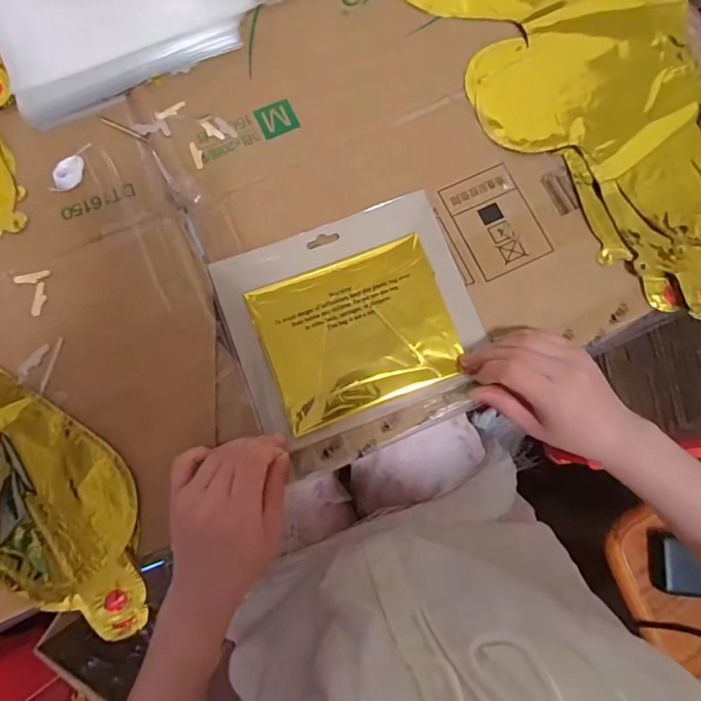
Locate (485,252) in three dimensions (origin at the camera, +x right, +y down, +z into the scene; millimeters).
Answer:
(114, -84, 414)

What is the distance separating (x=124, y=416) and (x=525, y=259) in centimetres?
34.8

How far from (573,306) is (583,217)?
0.080 m

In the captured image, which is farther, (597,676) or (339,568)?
(339,568)

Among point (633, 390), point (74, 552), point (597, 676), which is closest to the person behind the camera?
point (597, 676)

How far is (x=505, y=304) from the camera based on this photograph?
16.07 inches

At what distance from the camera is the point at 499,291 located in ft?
1.343

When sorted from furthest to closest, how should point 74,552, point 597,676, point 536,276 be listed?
point 536,276, point 74,552, point 597,676

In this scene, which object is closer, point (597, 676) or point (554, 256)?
point (597, 676)

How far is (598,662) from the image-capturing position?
0.275m

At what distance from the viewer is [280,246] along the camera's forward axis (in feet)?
1.356

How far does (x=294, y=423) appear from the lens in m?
0.390

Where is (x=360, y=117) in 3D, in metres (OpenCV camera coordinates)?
(0.009, -0.209, 0.426)

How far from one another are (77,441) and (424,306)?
288 millimetres

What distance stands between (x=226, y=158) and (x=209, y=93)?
0.071m

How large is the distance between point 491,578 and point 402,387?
0.577 feet

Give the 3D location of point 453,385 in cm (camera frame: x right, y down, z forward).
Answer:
(8.2, 2.6, 39.5)

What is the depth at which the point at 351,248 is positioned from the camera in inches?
16.18

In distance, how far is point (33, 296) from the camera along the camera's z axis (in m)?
0.400

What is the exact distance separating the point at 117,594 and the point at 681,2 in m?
0.690

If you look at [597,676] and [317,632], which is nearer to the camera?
[597,676]

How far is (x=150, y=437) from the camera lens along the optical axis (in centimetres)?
38.2

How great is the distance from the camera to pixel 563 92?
1.410 feet
